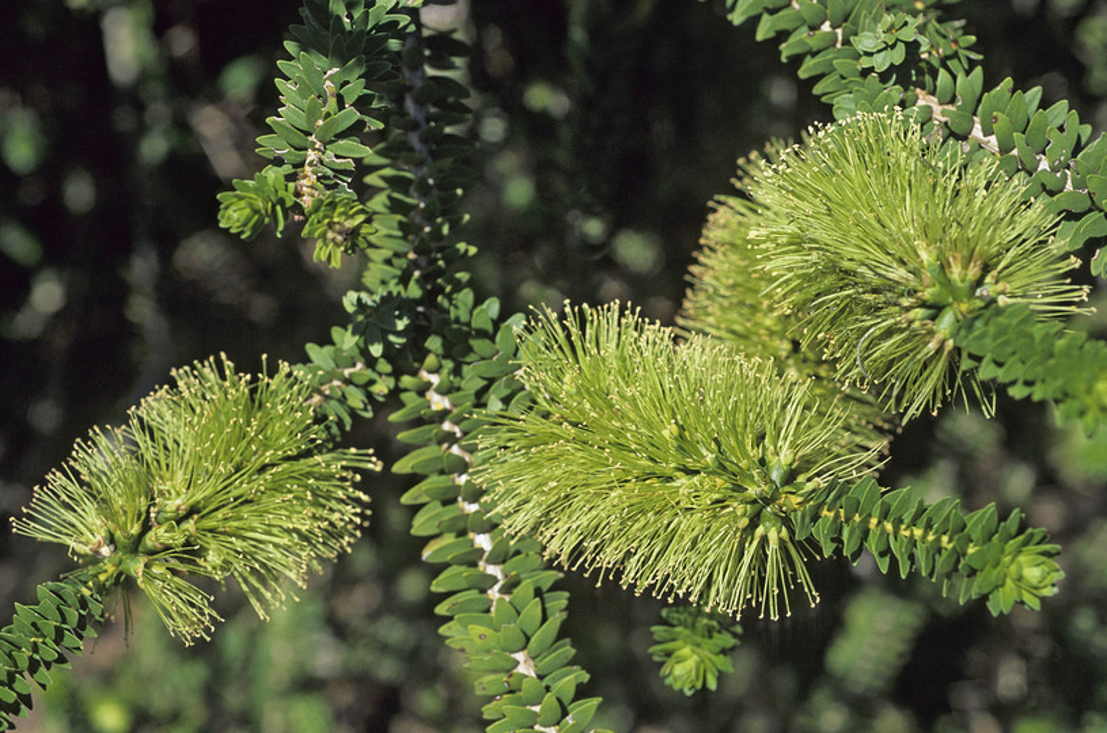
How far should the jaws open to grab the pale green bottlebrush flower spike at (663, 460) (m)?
0.041 m.

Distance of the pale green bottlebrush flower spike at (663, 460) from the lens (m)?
0.153 m.

